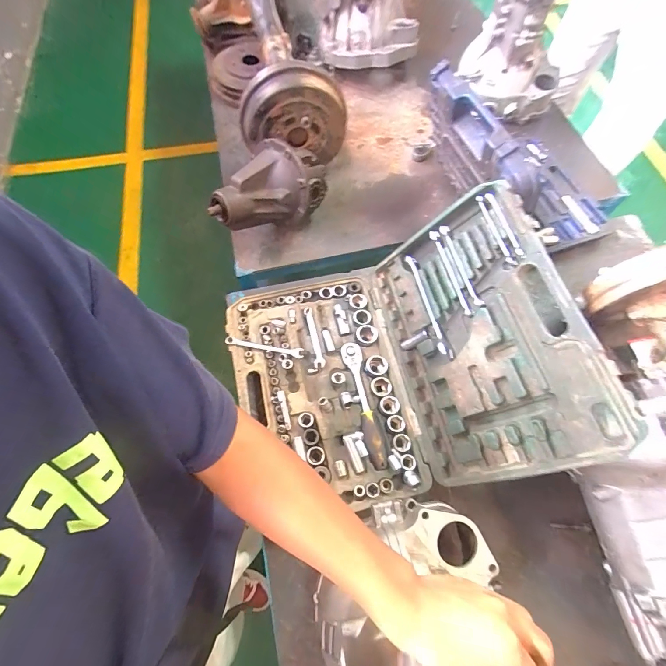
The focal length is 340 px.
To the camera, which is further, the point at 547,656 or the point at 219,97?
the point at 219,97

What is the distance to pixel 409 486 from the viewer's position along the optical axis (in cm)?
62.7

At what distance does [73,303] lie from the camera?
0.22 metres

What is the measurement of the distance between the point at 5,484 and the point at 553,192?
45.10 inches

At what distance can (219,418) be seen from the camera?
296mm

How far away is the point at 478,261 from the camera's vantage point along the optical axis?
0.60 m

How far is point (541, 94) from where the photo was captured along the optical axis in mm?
983

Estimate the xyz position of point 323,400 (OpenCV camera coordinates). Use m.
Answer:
(-0.019, 0.130, 0.656)

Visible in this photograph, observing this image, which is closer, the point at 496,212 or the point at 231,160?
the point at 496,212

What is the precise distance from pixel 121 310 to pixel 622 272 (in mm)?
832

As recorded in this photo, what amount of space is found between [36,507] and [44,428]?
0.179ft

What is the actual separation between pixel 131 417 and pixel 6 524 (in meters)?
0.08

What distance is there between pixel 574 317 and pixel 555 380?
96 millimetres

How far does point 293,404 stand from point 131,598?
0.40 m

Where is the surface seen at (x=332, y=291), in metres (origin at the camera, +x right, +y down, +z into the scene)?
(0.000, -0.094, 0.770)

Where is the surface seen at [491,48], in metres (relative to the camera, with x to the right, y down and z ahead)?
(0.452, -0.810, 0.968)

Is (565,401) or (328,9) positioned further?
(328,9)

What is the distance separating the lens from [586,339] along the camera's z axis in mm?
475

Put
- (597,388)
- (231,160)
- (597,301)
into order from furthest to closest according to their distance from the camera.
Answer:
(231,160)
(597,301)
(597,388)

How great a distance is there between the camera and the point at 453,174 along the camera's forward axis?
832mm

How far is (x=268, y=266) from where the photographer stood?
2.763 ft

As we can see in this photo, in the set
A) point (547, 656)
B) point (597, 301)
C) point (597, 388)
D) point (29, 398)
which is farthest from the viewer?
point (597, 301)

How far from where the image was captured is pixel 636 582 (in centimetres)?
52.2
